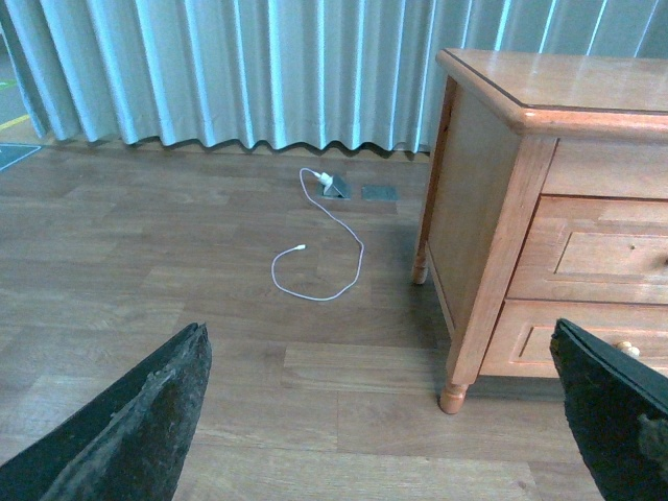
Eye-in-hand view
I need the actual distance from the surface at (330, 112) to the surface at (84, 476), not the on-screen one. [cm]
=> 169.3
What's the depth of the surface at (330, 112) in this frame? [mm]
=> 1643
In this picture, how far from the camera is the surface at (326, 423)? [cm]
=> 69.1
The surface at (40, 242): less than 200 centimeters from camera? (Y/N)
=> Y.
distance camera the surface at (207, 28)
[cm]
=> 145.8
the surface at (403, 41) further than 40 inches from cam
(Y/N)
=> Y.
